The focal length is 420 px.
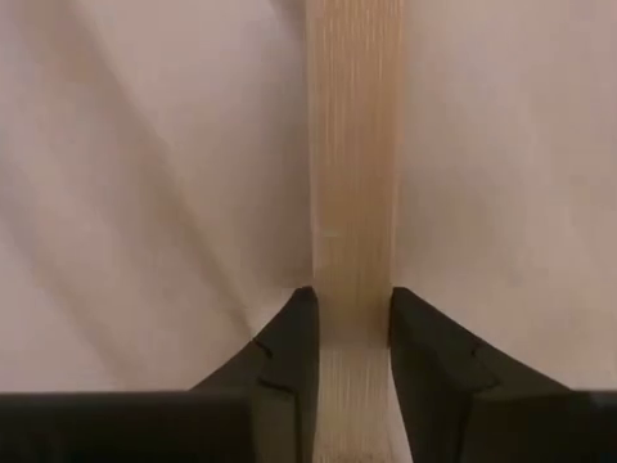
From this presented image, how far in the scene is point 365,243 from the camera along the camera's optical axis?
0.093 m

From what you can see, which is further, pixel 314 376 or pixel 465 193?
pixel 465 193

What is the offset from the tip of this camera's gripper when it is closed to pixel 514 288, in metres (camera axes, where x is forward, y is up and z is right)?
(0.008, 0.003, 0.046)

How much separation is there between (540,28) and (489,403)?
9.0 centimetres

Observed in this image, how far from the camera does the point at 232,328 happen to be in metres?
0.120

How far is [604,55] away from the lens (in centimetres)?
10.0

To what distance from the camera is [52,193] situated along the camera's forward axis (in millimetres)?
109

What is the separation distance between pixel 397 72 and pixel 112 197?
7.7 centimetres

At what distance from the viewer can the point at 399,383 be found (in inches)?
3.65

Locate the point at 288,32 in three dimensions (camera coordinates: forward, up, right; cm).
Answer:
(9.9, 4.7, -0.5)

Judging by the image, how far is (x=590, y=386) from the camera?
0.412 ft

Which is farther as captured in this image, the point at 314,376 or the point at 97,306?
the point at 97,306

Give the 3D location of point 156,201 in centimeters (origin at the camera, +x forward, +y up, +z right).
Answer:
(11.0, 0.8, -4.0)

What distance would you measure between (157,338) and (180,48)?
0.078 metres

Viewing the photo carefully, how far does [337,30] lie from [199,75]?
0.037 meters

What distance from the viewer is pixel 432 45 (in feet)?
0.327

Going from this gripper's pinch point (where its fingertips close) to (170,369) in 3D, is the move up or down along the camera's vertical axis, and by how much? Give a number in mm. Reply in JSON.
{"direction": "down", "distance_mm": 22}

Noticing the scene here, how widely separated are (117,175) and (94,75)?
0.080 feet

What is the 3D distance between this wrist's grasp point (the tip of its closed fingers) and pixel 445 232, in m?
0.031

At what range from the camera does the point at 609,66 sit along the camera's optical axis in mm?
101

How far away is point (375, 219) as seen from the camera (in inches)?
3.61

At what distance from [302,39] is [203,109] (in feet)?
0.096

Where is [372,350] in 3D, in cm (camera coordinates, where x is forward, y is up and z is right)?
(10.1, -2.9, 1.6)

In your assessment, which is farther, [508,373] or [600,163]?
[600,163]

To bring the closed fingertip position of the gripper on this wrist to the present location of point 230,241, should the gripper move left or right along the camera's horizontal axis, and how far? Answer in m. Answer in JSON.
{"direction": "left", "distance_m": 0.034}
